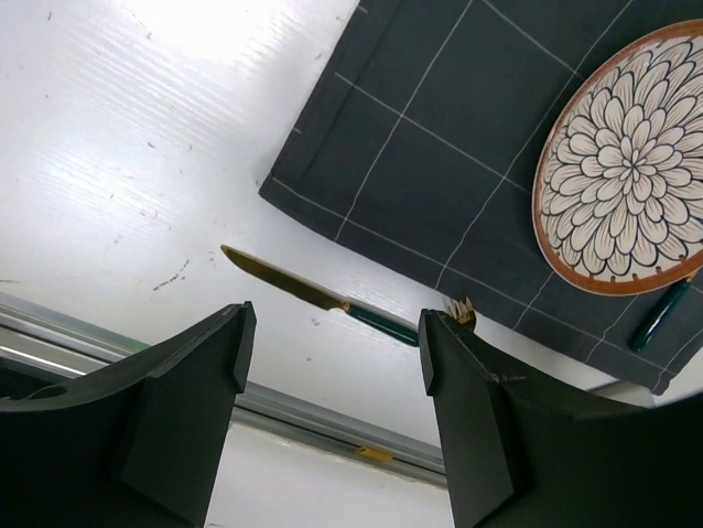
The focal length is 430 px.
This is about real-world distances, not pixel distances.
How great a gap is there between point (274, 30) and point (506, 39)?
0.158m

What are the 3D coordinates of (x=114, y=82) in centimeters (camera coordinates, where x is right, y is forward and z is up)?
(-15.6, 28.3, 12.0)

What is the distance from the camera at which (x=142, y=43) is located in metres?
0.276

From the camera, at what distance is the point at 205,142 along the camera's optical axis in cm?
30.7

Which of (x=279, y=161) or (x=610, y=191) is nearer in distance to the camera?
(x=279, y=161)

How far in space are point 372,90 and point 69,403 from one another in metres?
0.282

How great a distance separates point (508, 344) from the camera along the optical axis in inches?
16.53

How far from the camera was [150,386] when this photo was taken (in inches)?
3.20

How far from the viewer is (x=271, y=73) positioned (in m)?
0.293

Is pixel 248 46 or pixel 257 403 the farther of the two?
pixel 257 403

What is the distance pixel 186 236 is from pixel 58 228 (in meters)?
0.091

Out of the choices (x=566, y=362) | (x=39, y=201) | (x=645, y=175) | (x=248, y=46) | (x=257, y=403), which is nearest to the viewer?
(x=248, y=46)

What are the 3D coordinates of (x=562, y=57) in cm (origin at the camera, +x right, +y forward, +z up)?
(15.2, 31.0, 14.8)

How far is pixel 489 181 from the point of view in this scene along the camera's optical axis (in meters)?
0.344

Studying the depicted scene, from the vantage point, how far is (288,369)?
1.314 feet

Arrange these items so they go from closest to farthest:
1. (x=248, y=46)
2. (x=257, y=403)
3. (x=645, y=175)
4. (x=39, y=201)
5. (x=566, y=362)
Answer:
(x=248, y=46), (x=39, y=201), (x=645, y=175), (x=257, y=403), (x=566, y=362)

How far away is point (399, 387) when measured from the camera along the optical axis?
1.401 ft

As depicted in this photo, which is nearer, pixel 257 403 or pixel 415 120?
pixel 415 120

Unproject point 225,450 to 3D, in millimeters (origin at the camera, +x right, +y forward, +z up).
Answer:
(-123, 419, -182)

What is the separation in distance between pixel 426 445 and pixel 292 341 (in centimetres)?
20.4

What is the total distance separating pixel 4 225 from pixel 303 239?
21.7 cm

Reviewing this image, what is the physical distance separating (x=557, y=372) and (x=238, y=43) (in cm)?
41.8

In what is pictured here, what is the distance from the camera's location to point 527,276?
0.387 m
